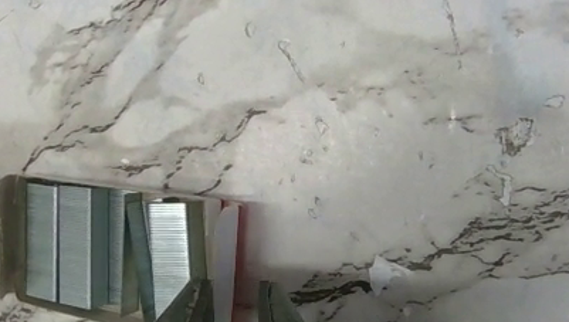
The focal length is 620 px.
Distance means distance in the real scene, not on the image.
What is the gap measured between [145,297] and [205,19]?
0.08 meters

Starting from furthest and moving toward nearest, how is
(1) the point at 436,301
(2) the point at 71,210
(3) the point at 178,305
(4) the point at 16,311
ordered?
(4) the point at 16,311 > (2) the point at 71,210 > (1) the point at 436,301 > (3) the point at 178,305

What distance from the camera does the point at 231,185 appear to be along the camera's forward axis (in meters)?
0.16

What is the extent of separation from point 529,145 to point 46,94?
13.8 cm

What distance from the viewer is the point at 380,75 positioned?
0.15 m

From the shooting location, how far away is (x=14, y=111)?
19.4cm

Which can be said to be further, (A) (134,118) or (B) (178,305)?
(A) (134,118)

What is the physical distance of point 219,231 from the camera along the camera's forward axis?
0.518 ft

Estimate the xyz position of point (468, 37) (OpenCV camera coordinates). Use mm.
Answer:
(40, -27, 139)

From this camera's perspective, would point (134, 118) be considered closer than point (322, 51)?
No

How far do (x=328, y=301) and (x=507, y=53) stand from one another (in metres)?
0.07

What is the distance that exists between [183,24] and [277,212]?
0.185 feet

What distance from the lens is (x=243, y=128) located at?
0.529 feet

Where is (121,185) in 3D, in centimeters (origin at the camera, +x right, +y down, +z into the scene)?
(-4.8, 0.7, 17.8)

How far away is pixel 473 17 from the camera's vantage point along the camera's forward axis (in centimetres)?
13.8

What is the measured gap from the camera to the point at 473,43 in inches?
5.45

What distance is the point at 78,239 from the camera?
6.81 inches

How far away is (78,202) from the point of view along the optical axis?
0.569 feet

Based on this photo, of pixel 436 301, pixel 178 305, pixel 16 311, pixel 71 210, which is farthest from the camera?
pixel 16 311

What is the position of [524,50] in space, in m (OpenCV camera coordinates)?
(0.050, -0.023, 0.134)

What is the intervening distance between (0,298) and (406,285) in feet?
0.44

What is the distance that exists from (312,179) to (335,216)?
0.01m
